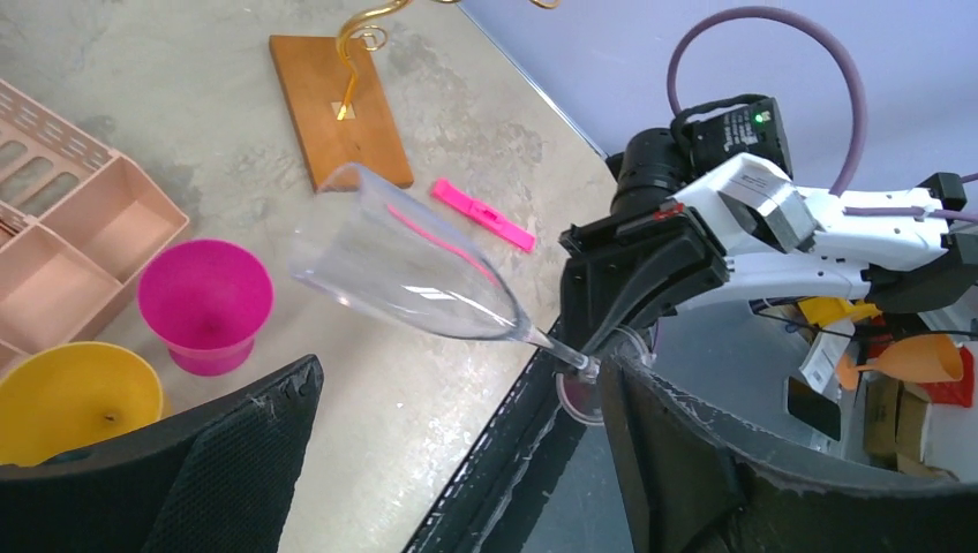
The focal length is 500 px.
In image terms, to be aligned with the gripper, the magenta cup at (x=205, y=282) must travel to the right.
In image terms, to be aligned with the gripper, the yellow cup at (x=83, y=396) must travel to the right.
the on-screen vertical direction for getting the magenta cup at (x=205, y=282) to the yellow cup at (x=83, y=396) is down
